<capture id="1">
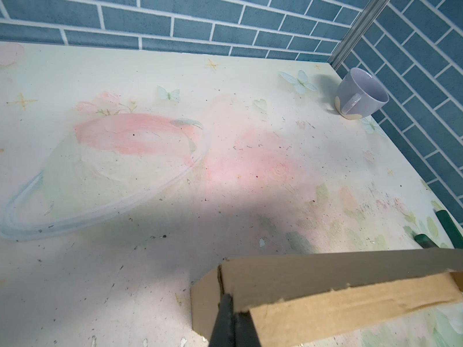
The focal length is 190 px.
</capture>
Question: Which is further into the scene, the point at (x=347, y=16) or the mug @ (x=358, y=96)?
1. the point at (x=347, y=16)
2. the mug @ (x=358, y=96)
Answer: 1

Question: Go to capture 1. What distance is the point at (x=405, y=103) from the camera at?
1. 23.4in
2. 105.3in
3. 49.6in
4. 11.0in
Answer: 1

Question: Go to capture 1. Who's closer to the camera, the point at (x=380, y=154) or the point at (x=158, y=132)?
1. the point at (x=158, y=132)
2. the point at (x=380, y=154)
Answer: 1

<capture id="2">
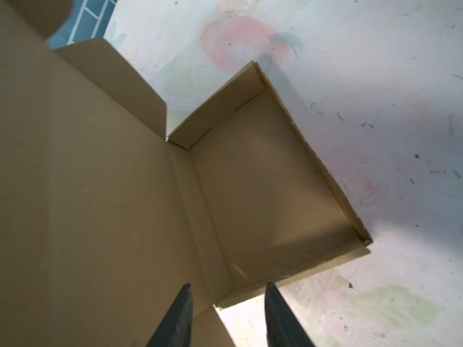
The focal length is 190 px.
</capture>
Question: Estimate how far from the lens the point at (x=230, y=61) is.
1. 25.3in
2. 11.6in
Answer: 2

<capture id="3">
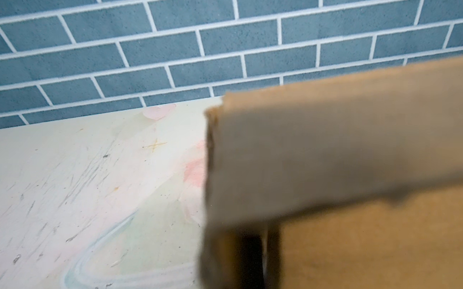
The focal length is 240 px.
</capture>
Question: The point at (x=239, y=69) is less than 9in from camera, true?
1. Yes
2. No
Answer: 2

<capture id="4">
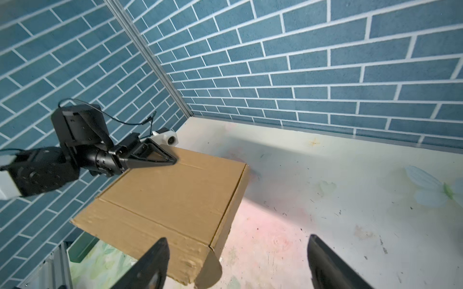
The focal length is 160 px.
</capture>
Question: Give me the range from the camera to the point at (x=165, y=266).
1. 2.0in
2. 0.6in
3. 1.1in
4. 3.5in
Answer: 4

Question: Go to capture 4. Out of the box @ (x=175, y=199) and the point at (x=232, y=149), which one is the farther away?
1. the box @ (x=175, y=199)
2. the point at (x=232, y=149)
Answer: 2

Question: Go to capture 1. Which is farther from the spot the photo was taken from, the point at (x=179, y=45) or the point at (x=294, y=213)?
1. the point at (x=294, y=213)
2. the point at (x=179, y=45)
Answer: 2

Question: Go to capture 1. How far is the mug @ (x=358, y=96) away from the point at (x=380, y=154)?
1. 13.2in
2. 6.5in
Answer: 2

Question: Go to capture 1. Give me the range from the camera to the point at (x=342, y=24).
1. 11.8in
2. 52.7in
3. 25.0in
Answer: 3

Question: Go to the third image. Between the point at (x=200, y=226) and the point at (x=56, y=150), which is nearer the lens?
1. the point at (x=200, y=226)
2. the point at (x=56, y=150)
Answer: 1

